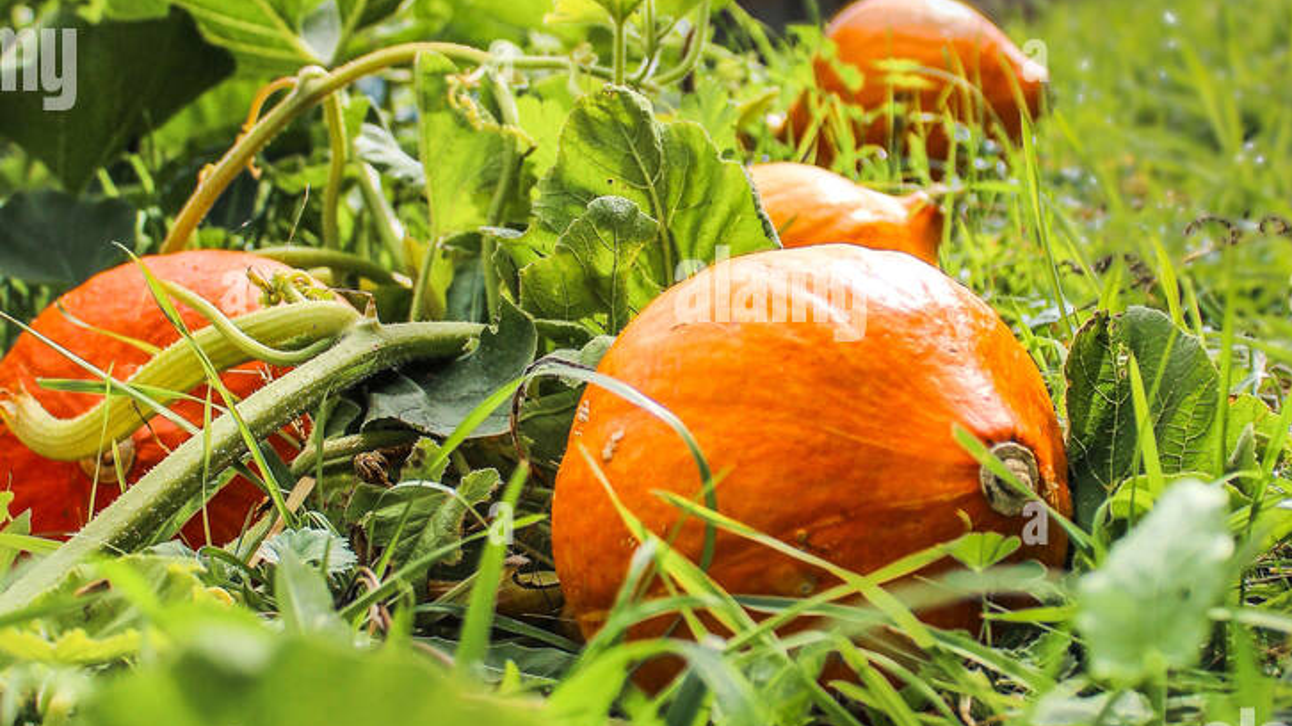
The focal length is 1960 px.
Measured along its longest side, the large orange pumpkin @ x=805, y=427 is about 18.4 cm.
